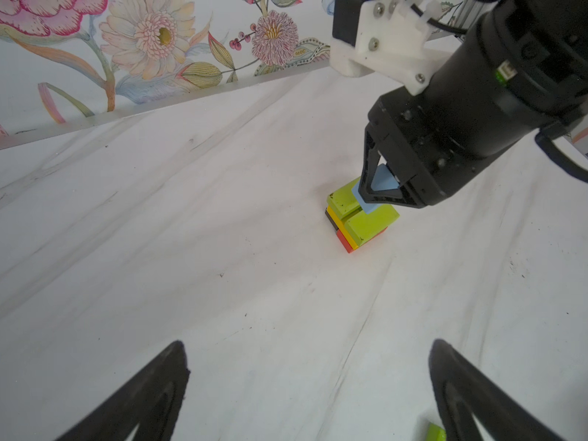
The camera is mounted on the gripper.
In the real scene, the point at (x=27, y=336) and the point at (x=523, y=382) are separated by 20.6 in, point to point.
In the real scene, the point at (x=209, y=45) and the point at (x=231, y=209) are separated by 10.7 in, point to point.
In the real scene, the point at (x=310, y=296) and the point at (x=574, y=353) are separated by 12.3 in, point to point.
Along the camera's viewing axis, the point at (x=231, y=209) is 13.2 in out.
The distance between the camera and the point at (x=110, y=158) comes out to 14.3 in.
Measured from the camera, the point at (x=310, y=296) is 11.5 in away.
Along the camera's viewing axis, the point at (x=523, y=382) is 10.2 in out.
